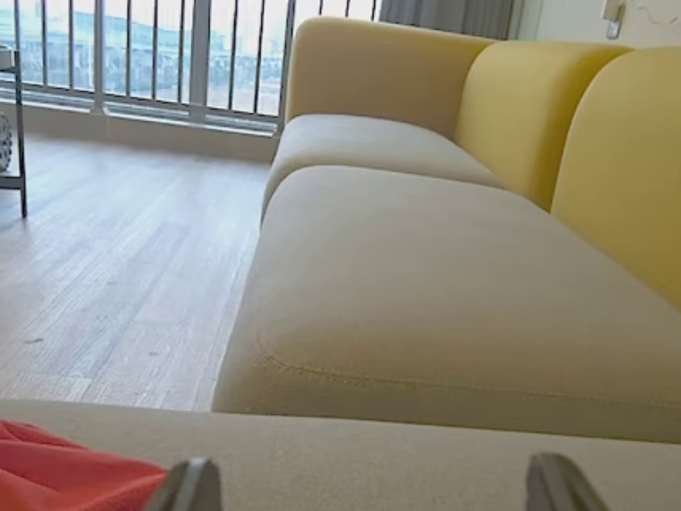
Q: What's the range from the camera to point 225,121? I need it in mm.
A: About 4151mm.
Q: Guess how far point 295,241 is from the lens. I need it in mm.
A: Its depth is about 1099mm.
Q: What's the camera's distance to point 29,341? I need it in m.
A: 1.543m from the camera.
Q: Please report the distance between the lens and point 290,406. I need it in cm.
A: It's 70.8cm away.
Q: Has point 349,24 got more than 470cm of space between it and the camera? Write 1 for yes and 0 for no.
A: 0
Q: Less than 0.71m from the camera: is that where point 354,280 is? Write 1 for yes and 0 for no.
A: 0
